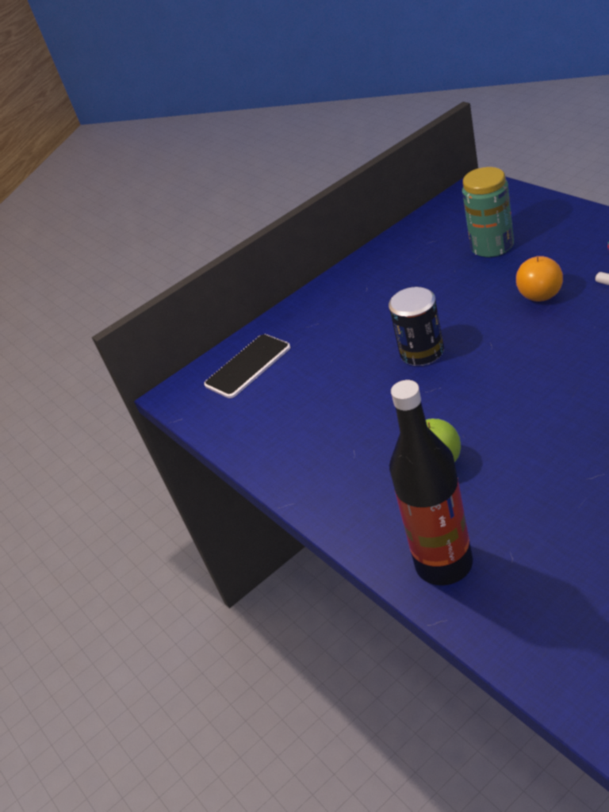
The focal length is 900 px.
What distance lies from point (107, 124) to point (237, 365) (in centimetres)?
317.0

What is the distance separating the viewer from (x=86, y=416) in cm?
264.3

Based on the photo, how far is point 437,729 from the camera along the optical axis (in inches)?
65.50

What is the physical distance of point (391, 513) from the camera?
125.2 centimetres

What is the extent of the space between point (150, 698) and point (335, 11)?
2857mm

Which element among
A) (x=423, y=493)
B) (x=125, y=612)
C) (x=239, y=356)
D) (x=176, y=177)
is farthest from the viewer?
(x=176, y=177)

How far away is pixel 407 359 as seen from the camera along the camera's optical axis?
147.2 centimetres

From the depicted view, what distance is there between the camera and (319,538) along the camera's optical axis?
1249 mm

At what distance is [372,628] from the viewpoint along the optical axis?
6.108 ft

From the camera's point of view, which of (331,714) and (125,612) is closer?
(331,714)

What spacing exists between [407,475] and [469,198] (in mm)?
736

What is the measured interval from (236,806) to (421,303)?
3.198 feet

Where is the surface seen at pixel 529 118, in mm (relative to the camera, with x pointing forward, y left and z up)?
(3355, -838, 1071)

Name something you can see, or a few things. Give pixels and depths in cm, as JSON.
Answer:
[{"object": "jar", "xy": [488, 212], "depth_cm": 158.5}, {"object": "can", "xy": [416, 326], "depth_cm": 141.5}]

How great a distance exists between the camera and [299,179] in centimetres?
343.8

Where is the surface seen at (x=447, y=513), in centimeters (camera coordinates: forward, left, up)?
(106.0, -16.9, -12.6)

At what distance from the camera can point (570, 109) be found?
3327 millimetres

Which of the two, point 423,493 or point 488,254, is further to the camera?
point 488,254
